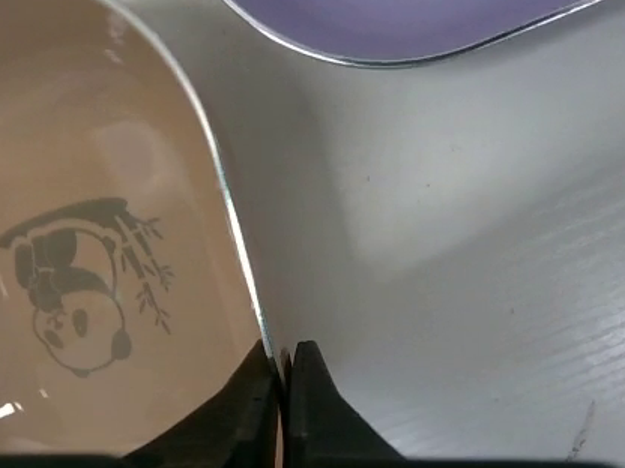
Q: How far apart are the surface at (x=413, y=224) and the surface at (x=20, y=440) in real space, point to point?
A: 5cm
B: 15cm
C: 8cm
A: B
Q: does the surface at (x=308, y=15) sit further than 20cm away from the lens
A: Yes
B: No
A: B
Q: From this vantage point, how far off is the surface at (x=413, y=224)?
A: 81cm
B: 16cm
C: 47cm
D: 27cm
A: B
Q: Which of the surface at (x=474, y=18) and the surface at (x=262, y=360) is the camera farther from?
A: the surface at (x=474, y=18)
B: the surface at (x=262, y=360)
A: A
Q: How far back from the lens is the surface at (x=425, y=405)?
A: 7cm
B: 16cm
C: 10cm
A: B
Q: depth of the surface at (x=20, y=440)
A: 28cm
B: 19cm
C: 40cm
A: B
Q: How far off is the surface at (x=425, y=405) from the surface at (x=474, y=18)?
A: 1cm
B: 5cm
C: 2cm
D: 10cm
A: D
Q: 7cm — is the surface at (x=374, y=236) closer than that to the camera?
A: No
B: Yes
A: A
